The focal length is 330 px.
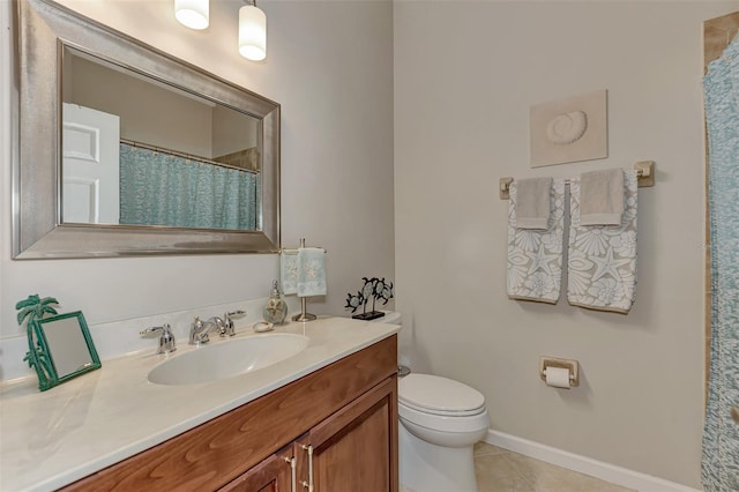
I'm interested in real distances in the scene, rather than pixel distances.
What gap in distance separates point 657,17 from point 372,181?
1572 mm

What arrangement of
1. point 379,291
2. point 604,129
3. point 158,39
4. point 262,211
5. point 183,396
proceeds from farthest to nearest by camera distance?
point 379,291 → point 604,129 → point 262,211 → point 158,39 → point 183,396

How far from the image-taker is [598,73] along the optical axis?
1.67 m

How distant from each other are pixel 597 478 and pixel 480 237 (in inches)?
53.0

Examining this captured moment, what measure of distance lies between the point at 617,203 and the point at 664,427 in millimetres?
1063

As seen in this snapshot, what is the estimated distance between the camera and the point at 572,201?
1.67 m

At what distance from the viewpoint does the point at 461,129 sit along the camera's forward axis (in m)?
2.05

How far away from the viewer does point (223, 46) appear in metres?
1.24

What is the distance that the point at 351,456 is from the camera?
3.38ft

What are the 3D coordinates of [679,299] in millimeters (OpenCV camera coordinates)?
(1405, 243, 1495)

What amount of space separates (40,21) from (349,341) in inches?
46.6

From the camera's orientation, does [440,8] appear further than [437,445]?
Yes

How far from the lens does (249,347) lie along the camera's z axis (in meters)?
1.12

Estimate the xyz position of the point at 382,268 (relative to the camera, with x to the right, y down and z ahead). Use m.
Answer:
(0.09, 0.15, 2.16)

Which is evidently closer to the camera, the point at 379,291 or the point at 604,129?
the point at 604,129

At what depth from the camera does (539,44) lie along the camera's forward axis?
5.95 feet

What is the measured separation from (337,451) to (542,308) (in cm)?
135

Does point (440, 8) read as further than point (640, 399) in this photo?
Yes

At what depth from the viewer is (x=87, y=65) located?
917mm

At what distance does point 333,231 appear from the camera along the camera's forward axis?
5.78ft

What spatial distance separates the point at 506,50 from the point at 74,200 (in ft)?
7.00

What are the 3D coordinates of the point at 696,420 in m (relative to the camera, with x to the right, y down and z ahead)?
(1.45, 0.77, 1.46)

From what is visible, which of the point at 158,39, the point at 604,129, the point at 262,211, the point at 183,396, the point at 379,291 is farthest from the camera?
the point at 379,291
